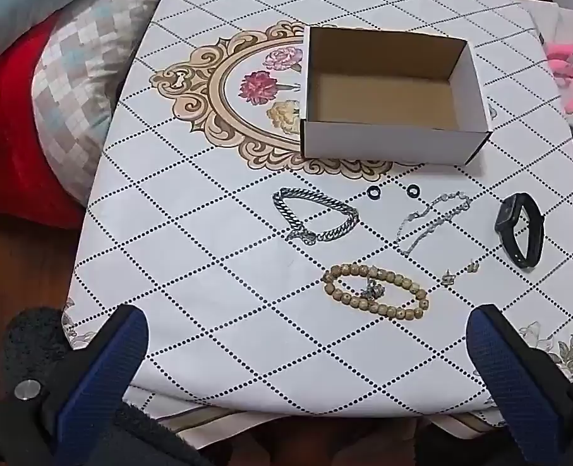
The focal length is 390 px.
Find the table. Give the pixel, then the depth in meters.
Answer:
(237,270), 0.353 meters

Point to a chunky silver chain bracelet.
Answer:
[314, 215]

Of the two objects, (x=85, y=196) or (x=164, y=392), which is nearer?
(x=164, y=392)

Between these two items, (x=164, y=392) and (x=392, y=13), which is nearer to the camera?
(x=164, y=392)

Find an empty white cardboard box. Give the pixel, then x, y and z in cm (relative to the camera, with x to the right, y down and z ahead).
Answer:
[390, 97], at (11.4, -14.8, 39.6)

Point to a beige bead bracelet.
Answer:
[374,292]

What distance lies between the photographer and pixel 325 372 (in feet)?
1.06

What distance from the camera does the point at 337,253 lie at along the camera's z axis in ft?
1.16

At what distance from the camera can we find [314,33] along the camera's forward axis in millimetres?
356

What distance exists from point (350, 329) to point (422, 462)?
1.028 ft

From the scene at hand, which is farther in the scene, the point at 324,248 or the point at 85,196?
the point at 85,196

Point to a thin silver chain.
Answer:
(431, 220)

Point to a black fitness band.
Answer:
(522,229)

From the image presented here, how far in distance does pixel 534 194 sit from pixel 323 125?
0.816 feet

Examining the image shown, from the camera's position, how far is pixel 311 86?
1.320 ft

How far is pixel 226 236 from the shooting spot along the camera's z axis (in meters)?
0.36

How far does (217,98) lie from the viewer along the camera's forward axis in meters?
0.41

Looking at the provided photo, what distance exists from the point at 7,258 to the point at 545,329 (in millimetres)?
1087

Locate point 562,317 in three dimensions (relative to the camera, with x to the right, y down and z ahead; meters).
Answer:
(0.283, 0.095, 0.321)

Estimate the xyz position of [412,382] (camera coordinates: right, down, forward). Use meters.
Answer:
(0.111, 0.137, 0.317)

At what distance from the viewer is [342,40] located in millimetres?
360

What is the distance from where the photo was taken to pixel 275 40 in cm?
42.8

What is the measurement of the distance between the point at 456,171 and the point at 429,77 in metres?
0.12
